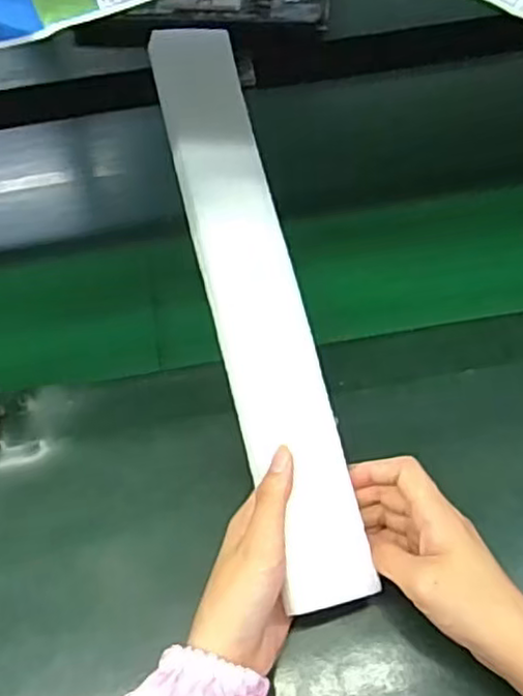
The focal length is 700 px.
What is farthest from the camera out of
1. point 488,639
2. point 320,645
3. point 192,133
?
point 192,133

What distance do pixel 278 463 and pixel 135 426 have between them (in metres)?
0.14

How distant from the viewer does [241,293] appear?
1.416 feet

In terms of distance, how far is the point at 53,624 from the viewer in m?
0.42

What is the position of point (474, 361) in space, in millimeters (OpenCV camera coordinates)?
(151, 10, 498)

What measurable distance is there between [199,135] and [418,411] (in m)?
0.23

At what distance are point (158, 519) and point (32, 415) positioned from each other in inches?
4.73

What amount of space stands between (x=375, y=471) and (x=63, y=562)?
8.12 inches

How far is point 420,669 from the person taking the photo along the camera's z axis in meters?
0.40

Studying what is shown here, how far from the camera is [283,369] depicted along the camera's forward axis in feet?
1.38

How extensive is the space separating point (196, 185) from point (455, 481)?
0.827 ft

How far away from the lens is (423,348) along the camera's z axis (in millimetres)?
503

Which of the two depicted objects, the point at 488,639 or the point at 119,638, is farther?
the point at 119,638

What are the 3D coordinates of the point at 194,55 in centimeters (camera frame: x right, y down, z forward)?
(-4.4, -18.9, 47.2)

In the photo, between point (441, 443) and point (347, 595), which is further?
point (441, 443)

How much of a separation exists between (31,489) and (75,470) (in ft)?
0.10

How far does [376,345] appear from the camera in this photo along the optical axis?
50.1 cm

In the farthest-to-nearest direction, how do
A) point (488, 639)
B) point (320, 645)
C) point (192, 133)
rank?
point (192, 133)
point (320, 645)
point (488, 639)

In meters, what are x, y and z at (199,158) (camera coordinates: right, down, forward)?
(-0.039, -0.117, 0.449)

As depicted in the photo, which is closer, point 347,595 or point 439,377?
point 347,595

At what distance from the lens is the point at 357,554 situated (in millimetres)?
389

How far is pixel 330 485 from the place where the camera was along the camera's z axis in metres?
0.40

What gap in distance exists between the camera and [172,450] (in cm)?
46.9
